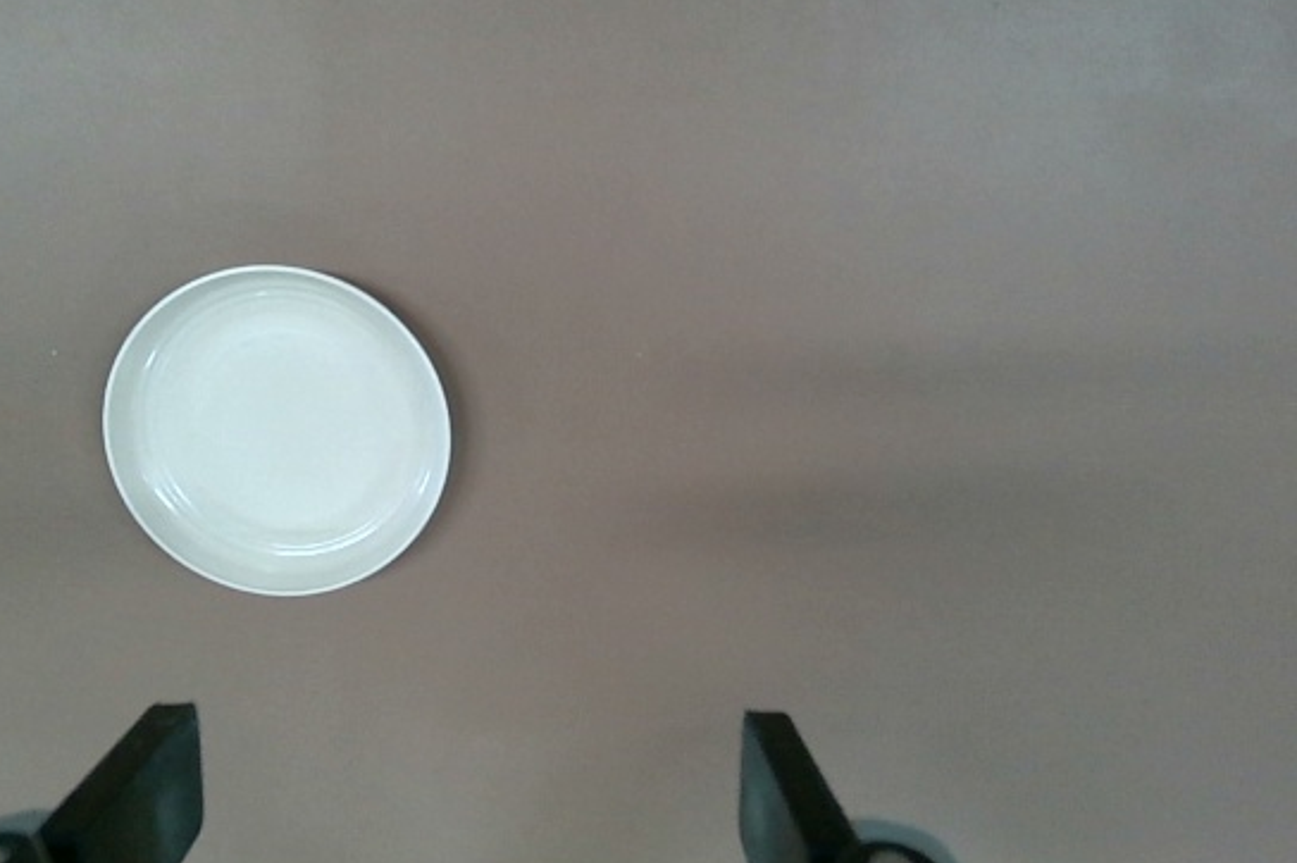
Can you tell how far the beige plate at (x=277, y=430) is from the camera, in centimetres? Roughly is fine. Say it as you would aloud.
Fifty-five centimetres.
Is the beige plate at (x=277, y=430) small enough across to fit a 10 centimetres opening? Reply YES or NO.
NO.
